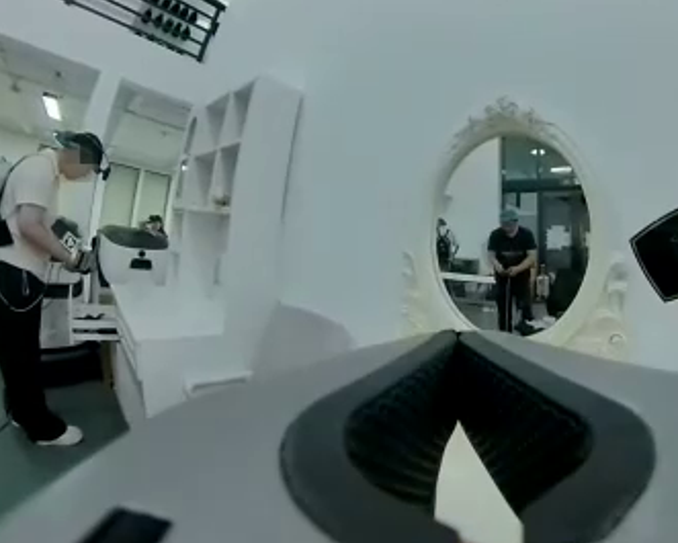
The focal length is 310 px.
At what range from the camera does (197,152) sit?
1801 mm

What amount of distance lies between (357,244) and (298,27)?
1.466 m

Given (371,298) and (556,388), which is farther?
(371,298)

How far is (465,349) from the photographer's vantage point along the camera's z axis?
0.330 feet

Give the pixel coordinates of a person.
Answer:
(29, 279)

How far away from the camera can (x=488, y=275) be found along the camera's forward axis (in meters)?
0.795

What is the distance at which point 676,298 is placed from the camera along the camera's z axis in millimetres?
154

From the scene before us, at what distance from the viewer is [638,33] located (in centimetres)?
38.6

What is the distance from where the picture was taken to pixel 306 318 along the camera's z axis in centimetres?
135.2

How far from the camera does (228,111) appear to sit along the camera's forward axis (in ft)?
4.982

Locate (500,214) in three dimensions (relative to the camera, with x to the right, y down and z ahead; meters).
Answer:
(0.434, -0.143, 0.752)

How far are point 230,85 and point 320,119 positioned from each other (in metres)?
1.390

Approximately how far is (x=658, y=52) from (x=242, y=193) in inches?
62.64

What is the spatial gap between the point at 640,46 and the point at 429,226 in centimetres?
81.7

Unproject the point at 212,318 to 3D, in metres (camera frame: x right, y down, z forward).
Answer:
(-0.596, 0.231, 1.547)

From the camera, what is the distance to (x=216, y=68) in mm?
2547

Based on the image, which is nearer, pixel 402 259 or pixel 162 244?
pixel 402 259

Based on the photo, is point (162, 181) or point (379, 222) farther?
point (162, 181)
